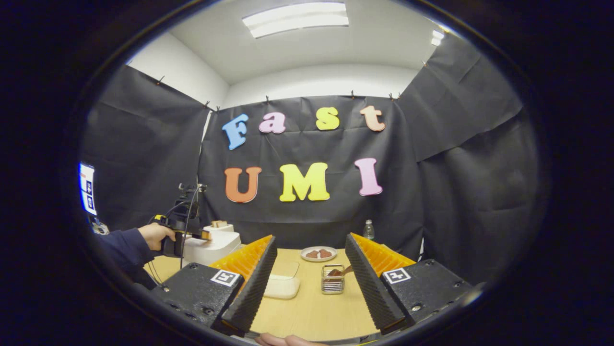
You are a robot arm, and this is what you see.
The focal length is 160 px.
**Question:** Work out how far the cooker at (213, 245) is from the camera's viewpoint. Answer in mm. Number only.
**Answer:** 395

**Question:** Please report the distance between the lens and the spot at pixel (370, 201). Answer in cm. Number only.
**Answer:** 99.7

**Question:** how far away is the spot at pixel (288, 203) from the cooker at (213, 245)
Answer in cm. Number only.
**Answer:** 70.2

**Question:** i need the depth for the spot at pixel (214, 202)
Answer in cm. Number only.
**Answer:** 99.4

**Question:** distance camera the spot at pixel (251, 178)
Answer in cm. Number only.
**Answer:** 110.3

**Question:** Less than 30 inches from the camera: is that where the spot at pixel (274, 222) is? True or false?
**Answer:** False.

